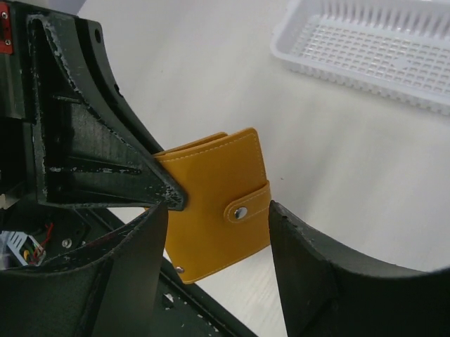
The distance between the lens and the long white slotted tray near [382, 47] is 30.6 centimetres.
Depth-wise, along the approach, the card holder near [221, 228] lies in front of the fingers by 1.0 centimetres.
In the photo, the long white slotted tray is found to the right of the gripper.
Centering the tool tip on the card holder calls for a sideways translation of 0.1 centimetres to the right.
